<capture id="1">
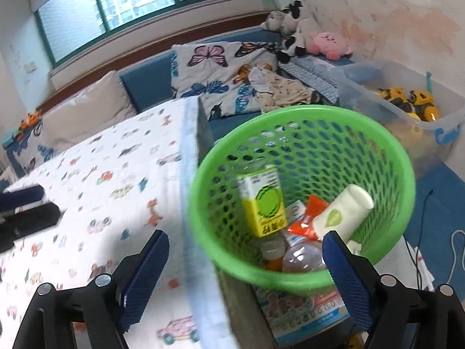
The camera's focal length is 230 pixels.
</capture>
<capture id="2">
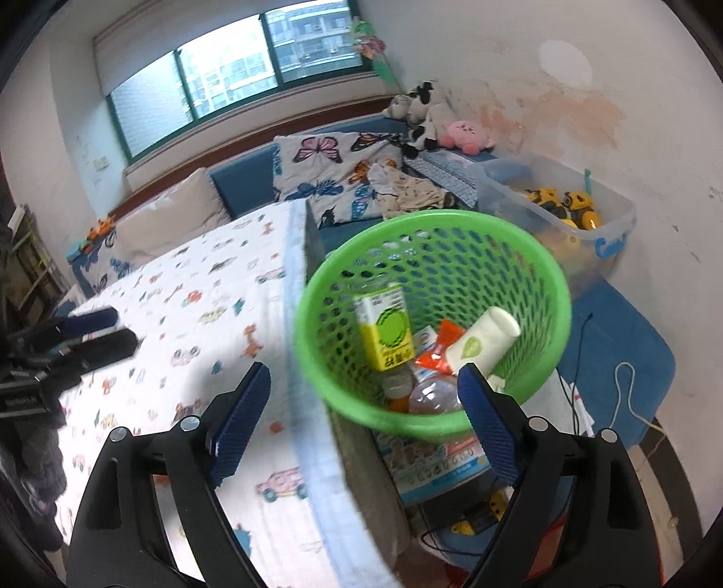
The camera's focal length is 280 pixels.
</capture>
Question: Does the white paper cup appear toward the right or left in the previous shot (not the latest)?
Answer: Right

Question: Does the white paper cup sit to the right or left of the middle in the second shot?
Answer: Right

